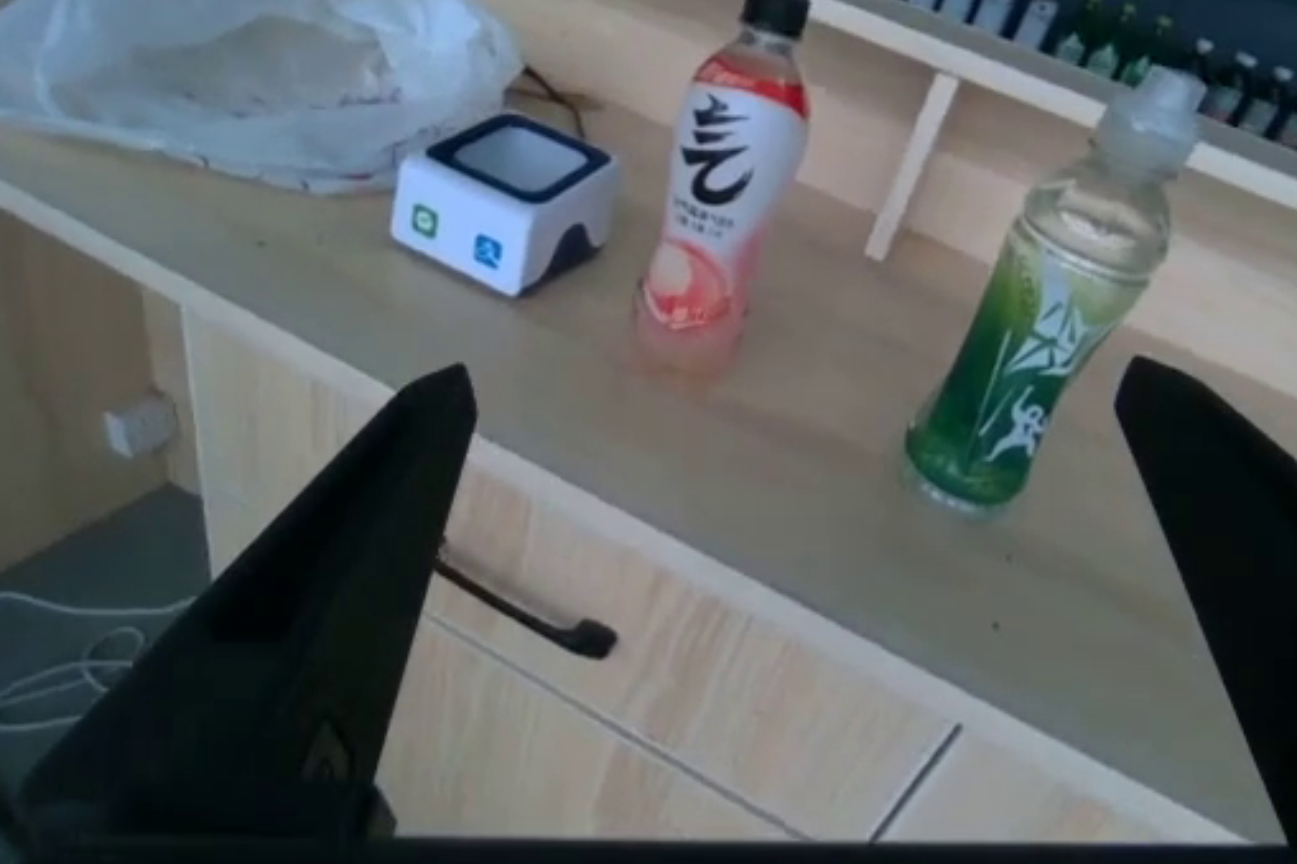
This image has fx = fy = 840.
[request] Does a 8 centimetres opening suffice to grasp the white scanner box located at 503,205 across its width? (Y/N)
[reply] N
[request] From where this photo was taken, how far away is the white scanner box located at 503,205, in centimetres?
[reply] approximately 48.1 centimetres
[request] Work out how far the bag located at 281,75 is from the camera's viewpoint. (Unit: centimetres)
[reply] approximately 68.2 centimetres
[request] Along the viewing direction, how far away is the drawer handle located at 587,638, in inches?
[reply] approximately 16.8 inches
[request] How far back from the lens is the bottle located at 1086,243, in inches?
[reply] approximately 14.1 inches
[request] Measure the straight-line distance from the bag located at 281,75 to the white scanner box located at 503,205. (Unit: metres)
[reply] approximately 0.353 metres
